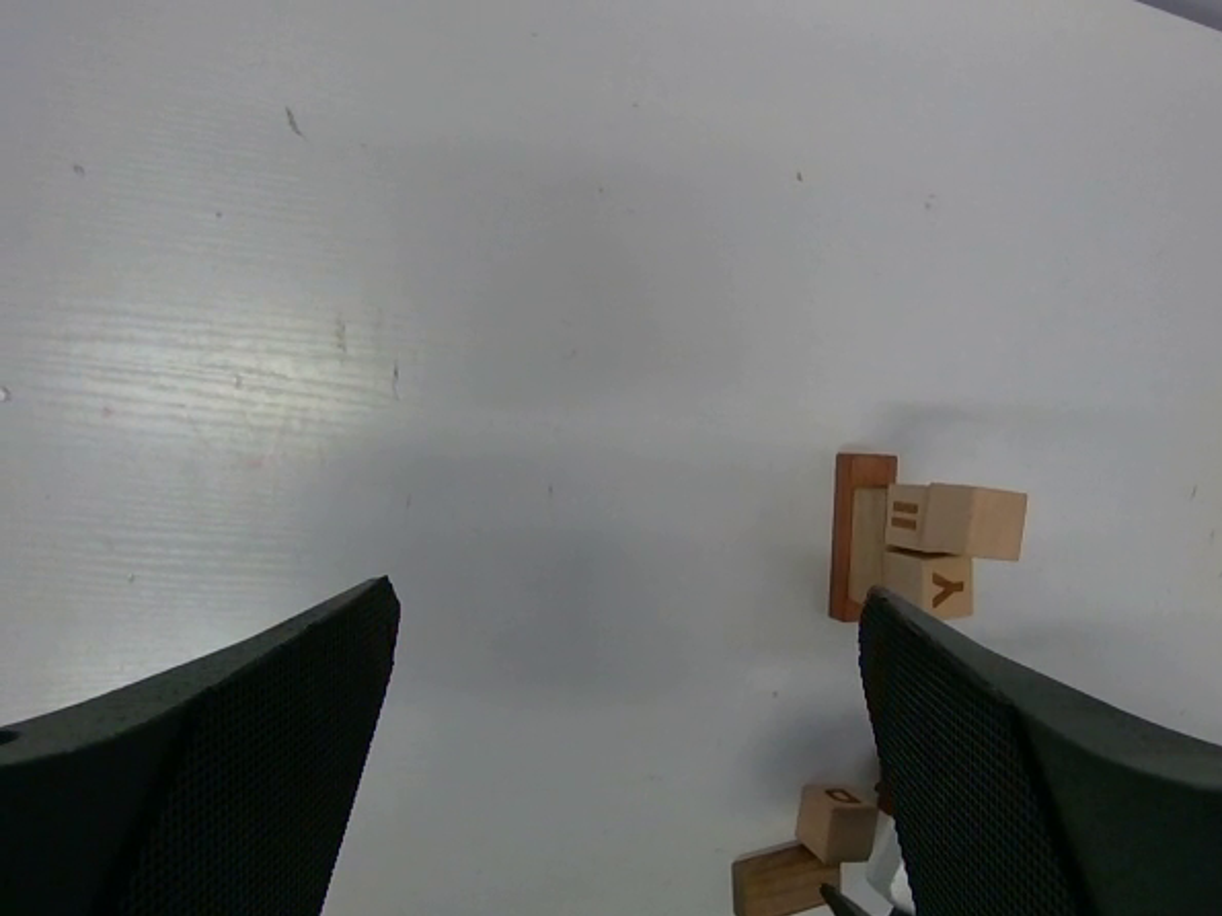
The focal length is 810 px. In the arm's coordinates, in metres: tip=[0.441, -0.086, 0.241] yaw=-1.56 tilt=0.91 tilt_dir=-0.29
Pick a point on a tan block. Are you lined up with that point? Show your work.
Tan block: pixel (960, 520)
Going straight down, the gripper lands at: (463, 519)
Gap right in the image ≈ 0.196 m
Gap up in the image ≈ 0.004 m
Image right, in the arm's axes = (cos(yaw), sin(yaw)) = (cos(-1.56), sin(-1.56)) = (0.011, -1.000)
Image up, in the arm's axes = (-sin(yaw), cos(yaw)) = (1.000, 0.011)
Move = gap right * image right + gap up * image up = 0.196 * (0.011, -1.000) + 0.004 * (1.000, 0.011) = (0.006, -0.196) m
Goal = tip + move = (0.441, -0.086) + (0.006, -0.196) = (0.447, -0.282) m
Distance to move = sqrt(0.006^2 + (-0.196)^2) = 0.196 m
Lined up (within 0.02 m)? 0.196 >= 0.02, so no
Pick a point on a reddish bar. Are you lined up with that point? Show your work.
Reddish bar: pixel (861, 535)
Going straight down, the gripper lands at: (463, 519)
Gap right in the image ≈ 0.197 m
Gap up in the image ≈ -0.008 m
Image right, in the arm's axes = (cos(yaw), sin(yaw)) = (cos(-1.56), sin(-1.56)) = (0.011, -1.000)
Image up, in the arm's axes = (-sin(yaw), cos(yaw)) = (1.000, 0.011)
Move = gap right * image right + gap up * image up = 0.197 * (0.011, -1.000) + (-0.008) * (1.000, 0.011) = (-0.006, -0.197) m
Goal = tip + move = (0.441, -0.086) + (-0.006, -0.197) = (0.435, -0.283) m
Distance to move = sqrt((-0.006)^2 + (-0.197)^2) = 0.197 m
Lined up (within 0.02 m)? 0.197 >= 0.02, so no
